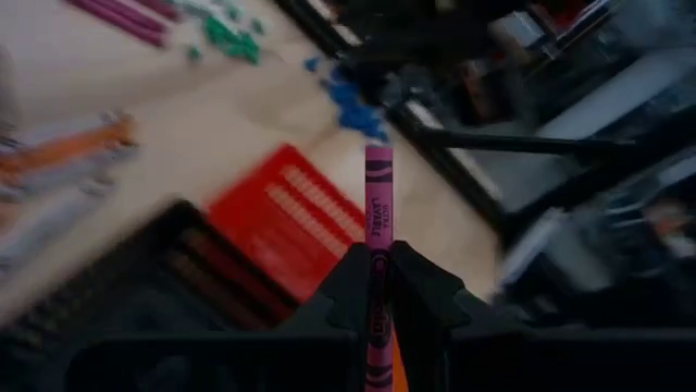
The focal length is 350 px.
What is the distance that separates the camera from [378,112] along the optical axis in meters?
0.580

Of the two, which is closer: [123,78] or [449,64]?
[449,64]

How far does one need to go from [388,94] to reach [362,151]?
165mm

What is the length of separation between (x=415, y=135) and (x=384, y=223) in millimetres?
527

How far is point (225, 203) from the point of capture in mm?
232

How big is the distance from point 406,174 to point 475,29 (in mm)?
321

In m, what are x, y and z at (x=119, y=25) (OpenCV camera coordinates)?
(-0.216, -0.162, 0.326)

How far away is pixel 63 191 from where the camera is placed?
0.717 feet

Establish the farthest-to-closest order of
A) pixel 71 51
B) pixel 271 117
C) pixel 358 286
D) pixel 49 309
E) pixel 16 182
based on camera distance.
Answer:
pixel 271 117, pixel 71 51, pixel 16 182, pixel 49 309, pixel 358 286

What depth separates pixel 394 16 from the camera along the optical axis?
0.233 m

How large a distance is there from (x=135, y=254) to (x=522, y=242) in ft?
1.817

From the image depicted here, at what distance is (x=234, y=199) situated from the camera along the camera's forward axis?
0.246 metres

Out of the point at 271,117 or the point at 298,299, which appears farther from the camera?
the point at 271,117

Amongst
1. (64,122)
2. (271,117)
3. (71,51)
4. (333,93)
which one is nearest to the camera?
(64,122)

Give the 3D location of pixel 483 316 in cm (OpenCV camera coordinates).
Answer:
(2.3, 2.1, 6.2)

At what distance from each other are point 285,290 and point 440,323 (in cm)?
16.9

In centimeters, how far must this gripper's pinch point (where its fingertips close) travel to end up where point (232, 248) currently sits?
13.1

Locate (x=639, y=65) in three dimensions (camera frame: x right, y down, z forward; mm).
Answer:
(2788, -1282, 3353)

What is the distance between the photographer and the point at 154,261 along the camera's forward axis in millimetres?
222

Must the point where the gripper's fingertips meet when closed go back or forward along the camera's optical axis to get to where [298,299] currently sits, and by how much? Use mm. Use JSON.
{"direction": "forward", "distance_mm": 110}

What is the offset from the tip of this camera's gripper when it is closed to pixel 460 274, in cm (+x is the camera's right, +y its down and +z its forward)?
(13.9, 8.3, 36.7)

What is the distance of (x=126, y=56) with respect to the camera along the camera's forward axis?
314 millimetres

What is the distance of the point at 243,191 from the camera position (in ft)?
0.834

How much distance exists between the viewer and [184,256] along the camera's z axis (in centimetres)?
22.2

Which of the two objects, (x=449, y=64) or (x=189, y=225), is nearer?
(x=189, y=225)

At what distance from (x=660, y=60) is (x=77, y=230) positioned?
4.577 meters

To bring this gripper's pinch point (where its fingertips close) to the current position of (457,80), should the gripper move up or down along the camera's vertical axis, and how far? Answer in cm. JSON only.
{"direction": "up", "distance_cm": 10.1}
